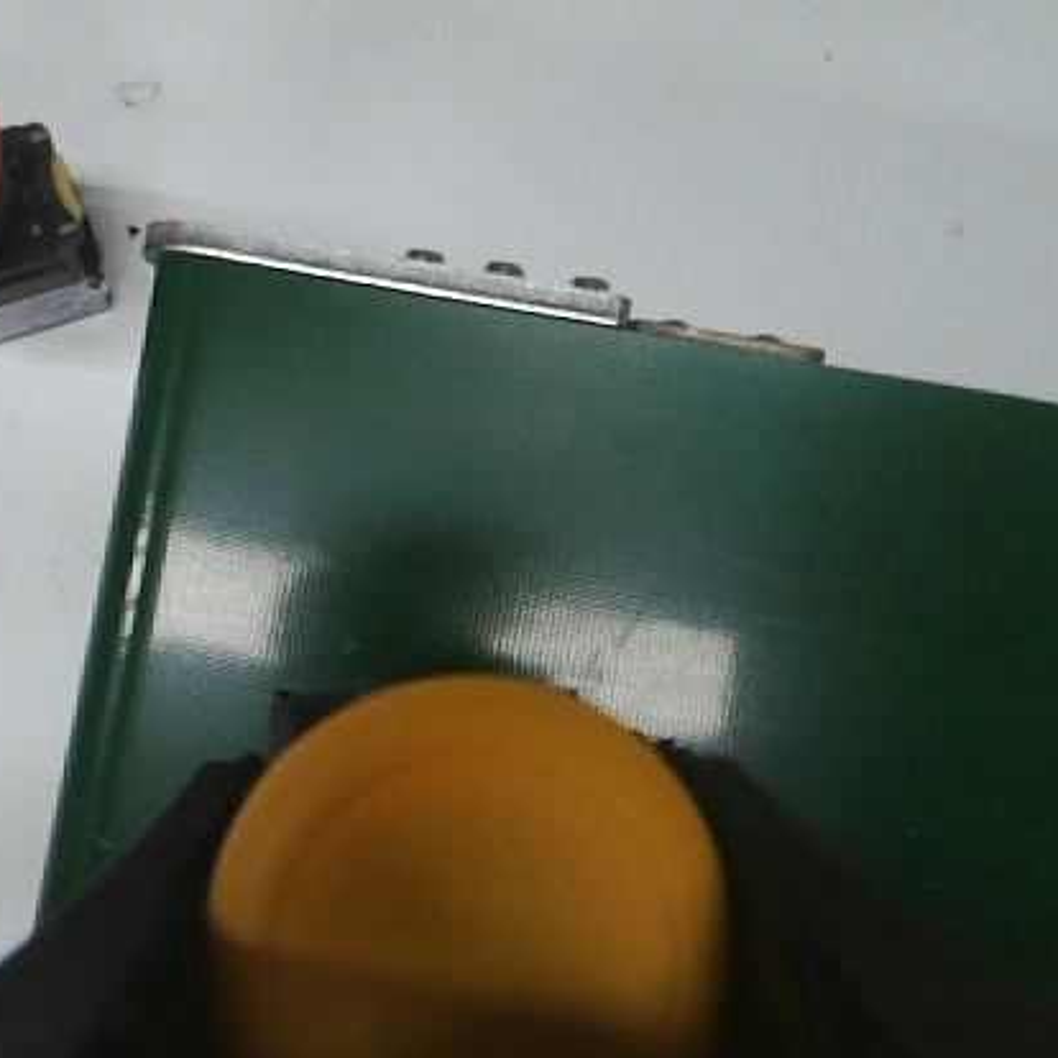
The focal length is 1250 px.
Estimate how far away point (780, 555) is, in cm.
20.4
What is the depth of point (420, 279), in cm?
20.4
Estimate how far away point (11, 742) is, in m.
0.269
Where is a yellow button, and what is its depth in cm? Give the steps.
Pixel: (466, 905)
Edges: (213, 948), (724, 948)
Size in the image = 724 - 213 = 511 px
True size ≈ 4.0 cm
Depth = focal length · true size / size in the image = 1250 · 4.0 / 511 = 9.8 cm
